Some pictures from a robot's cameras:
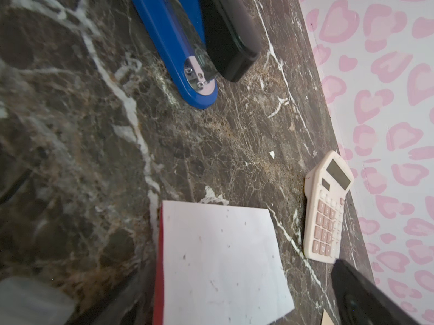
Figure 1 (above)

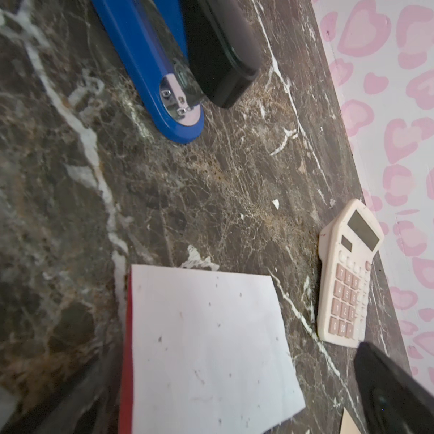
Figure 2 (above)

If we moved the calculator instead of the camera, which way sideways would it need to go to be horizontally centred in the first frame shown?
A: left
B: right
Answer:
A: left
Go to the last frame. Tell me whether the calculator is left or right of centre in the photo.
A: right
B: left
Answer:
A: right
